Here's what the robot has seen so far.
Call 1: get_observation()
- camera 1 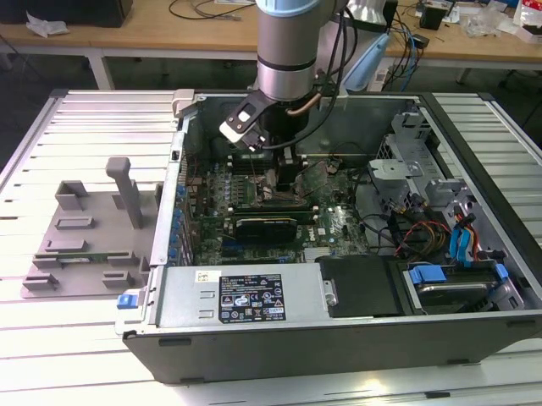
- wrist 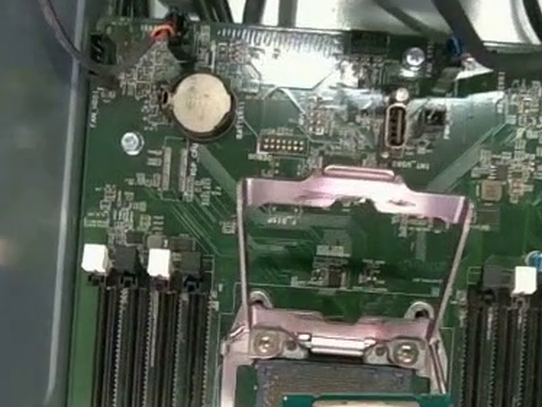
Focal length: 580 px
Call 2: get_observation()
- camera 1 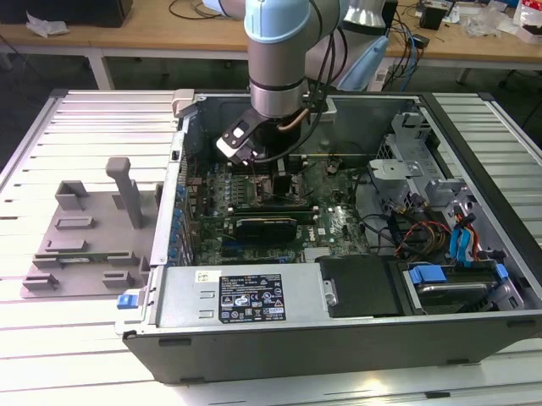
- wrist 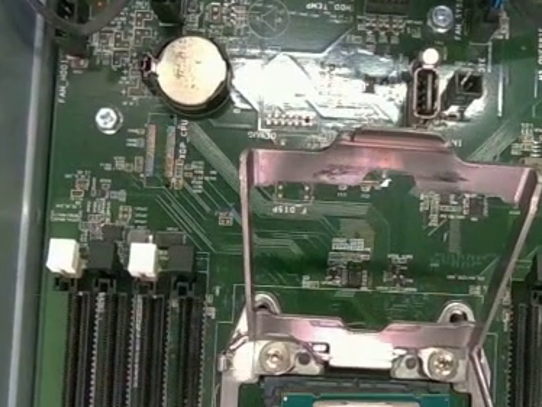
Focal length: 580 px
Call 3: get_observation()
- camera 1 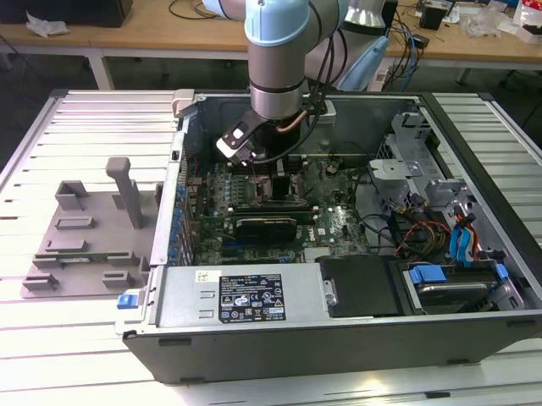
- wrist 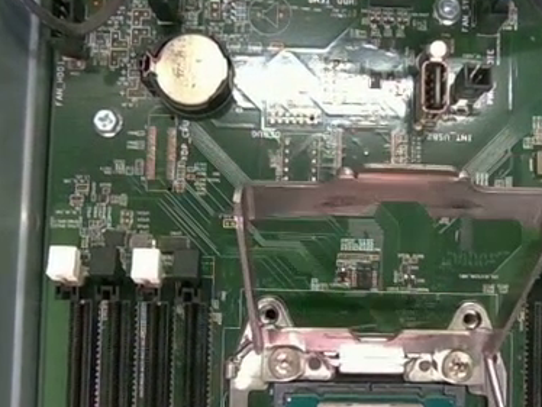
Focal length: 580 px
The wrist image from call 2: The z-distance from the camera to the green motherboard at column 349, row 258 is 163 mm.
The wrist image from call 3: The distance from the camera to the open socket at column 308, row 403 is 148 mm.
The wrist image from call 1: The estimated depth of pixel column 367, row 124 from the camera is 199 mm.
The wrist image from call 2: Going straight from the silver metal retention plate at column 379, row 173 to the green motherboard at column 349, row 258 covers 26 mm.
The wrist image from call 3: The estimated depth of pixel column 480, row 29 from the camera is 165 mm.
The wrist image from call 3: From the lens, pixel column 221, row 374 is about 156 mm away.
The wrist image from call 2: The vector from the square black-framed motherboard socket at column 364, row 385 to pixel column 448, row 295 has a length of 36 mm.
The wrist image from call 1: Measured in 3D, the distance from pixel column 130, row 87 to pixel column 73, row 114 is 22 mm.
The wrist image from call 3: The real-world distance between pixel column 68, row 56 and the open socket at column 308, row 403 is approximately 118 mm.
